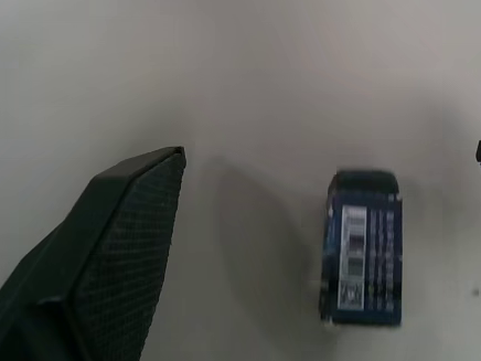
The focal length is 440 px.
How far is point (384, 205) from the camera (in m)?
0.091
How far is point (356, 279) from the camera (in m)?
0.085
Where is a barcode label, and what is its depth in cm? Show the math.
Pixel: (353, 231)
Edge pixels: (350, 309), (355, 207)
Size in pixels = sqrt((355 - 350)^2 + (309 - 207)^2) = 102 px
Real size: about 2.0 cm
Distance from the camera = focal length * real size / size in pixels = 440 * 2.0 / 102 = 8.6 cm
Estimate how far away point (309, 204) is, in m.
0.105
